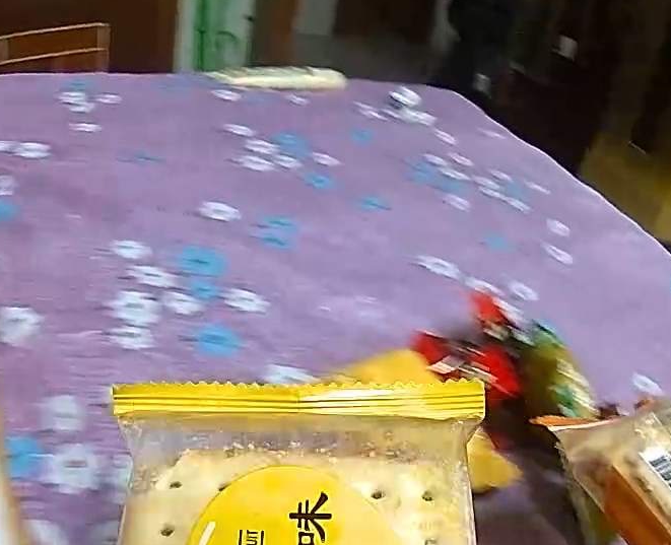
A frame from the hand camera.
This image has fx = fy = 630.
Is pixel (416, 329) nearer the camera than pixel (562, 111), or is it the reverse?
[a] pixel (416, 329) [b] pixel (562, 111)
a
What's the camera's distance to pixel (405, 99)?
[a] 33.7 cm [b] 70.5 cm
b
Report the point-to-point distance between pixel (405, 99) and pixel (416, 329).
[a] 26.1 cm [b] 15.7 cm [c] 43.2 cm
c
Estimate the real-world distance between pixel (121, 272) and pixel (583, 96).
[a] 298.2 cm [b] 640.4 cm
a
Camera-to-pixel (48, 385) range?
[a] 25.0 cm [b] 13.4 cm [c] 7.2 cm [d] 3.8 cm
a
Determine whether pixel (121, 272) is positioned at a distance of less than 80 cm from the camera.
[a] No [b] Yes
b
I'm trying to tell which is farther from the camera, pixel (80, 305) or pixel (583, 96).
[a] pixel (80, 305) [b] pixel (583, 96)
b
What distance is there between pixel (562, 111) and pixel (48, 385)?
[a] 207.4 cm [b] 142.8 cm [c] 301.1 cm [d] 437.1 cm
c
